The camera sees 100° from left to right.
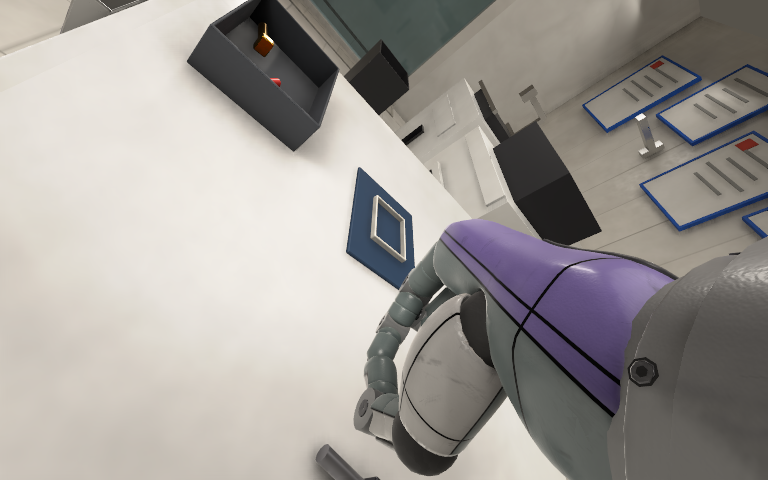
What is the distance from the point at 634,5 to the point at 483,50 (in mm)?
1357

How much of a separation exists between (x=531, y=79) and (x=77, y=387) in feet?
13.61

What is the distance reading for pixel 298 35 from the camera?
0.42 metres

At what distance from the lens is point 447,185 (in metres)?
1.52

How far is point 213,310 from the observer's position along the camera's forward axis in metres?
0.21

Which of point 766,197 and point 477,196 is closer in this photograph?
point 477,196

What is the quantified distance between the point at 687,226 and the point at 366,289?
2703 mm

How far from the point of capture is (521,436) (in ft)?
1.52

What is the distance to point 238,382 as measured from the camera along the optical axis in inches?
7.85

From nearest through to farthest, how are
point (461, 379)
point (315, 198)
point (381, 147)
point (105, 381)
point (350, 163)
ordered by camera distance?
point (461, 379) < point (105, 381) < point (315, 198) < point (350, 163) < point (381, 147)

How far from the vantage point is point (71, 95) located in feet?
0.66

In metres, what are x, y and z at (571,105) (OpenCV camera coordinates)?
(2.051, -1.472, 3.548)

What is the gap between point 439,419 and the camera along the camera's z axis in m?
0.09

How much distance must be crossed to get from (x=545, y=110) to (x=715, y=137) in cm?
163.5

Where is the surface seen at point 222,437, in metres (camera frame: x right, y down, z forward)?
(-0.089, 0.109, 0.180)

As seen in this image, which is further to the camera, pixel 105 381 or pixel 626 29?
pixel 626 29

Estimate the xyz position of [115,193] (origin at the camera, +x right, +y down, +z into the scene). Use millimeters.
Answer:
(-161, -28, 195)

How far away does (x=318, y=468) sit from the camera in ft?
0.70

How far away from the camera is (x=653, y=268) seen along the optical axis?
67mm

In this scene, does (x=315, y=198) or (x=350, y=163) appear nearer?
(x=315, y=198)

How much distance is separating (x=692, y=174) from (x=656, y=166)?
28.1 centimetres

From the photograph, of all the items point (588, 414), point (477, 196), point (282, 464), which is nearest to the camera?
point (588, 414)

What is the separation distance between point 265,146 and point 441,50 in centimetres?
356.0
